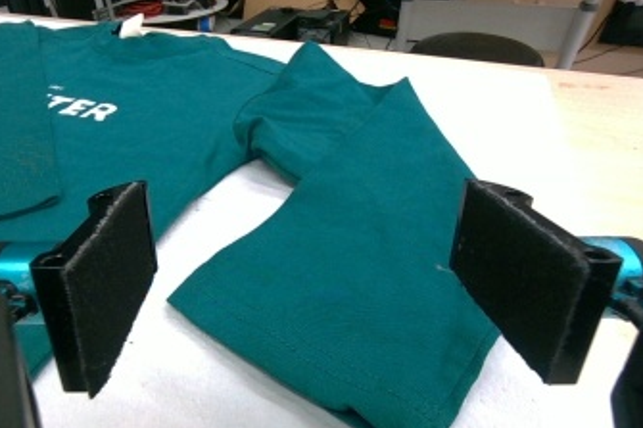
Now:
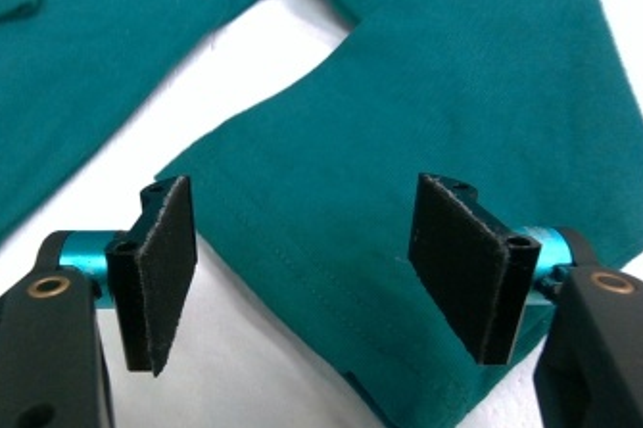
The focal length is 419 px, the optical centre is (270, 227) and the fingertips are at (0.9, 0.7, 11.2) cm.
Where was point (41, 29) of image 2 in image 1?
[63, 212]
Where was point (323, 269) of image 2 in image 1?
[311, 343]
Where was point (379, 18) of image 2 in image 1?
[314, 175]
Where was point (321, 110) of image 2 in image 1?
[285, 238]
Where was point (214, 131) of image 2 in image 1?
[208, 261]
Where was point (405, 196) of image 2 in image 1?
[360, 284]
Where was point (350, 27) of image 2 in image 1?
[294, 184]
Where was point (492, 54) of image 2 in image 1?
[395, 187]
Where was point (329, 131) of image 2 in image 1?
[294, 251]
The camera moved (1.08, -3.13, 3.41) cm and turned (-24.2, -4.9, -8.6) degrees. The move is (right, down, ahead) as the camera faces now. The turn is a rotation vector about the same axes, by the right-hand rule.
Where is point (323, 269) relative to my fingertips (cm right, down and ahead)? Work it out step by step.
Match in image 1: (311, 343)
Lens distortion: small
Without the rotation = (311, 343) rotated by (24.2, 4.9, 8.6) degrees = (342, 171)
Shift in y = 171 - 269 = -98 px
Pixels from centre = 171 - 227 = -56 px
Depth = (focal length * move down - pixels from centre * move ahead) / shift = (419 * (-3.13) - (-56) * 3.41) / (-98) = (-1311.47 - (-190.96)) / (-98) = -1120.51 / (-98) = 11.4 cm
Right of the camera = (x - centre x) * depth / focal length = (323 - 270) * 11.4 / 419 = 1.4 cm
Down from the camera = (y - centre y) * depth / focal length = (269 - 227) * 11.4 / 419 = 1.1 cm
From the fingertips = (right, down, depth) - fingertips = (1.4, 1.1, 11.4) - (0.9, 0.7, 11.2) = (0.5, 0.4, 0.2) cm
Between the fingers? yes
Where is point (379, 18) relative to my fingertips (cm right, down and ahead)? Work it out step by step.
Match in image 1: (314, 175)
Lens distortion: small
Without the rotation = (314, 175) rotated by (24.2, 4.9, 8.6) degrees = (385, -17)
Shift in y = -17 - 18 = -35 px
Pixels from centre = -17 - 227 = -244 px
Depth = (focal length * move down - pixels from centre * move ahead) / shift = (419 * (-3.13) - (-244) * 3.41) / (-35) = (-1311.47 - (-832.04)) / (-35) = -479.43 / (-35) = 13.7 cm
Right of the camera = (x - centre x) * depth / focal length = (379 - 270) * 13.7 / 419 = 3.6 cm
Down from the camera = (y - centre y) * depth / focal length = (18 - 227) * 13.7 / 419 = -6.8 cm
From the fingertips = (right, down, depth) - fingertips = (3.6, -6.8, 13.7) - (0.9, 0.7, 11.2) = (2.7, -7.5, 2.5) cm
Between the fingers? no
